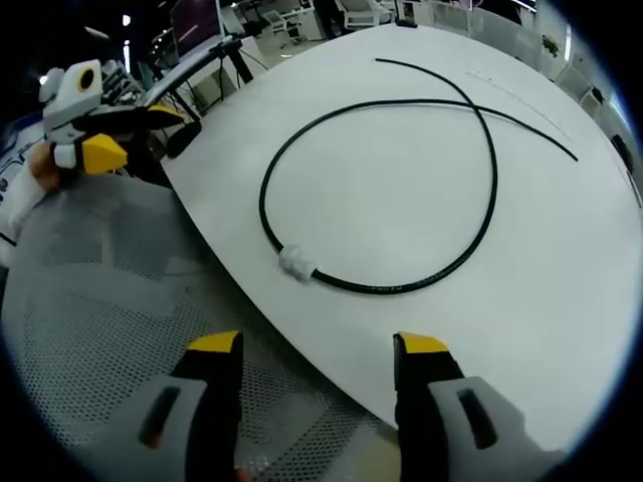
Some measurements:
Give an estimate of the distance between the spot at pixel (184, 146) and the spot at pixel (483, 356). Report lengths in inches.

The spot at pixel (184, 146) and the spot at pixel (483, 356) sit about 22.2 inches from each other.

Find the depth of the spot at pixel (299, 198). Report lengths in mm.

The depth of the spot at pixel (299, 198) is 214 millimetres.

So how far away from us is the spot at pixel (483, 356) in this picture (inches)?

The distance between the lens and the spot at pixel (483, 356) is 4.5 inches.

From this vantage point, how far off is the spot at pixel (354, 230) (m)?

The camera sees the spot at pixel (354, 230) at a depth of 0.186 metres.

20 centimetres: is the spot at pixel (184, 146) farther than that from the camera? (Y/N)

Y

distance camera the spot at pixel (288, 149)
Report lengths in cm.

In this image, the depth of the spot at pixel (288, 149) is roughly 25.0 centimetres.

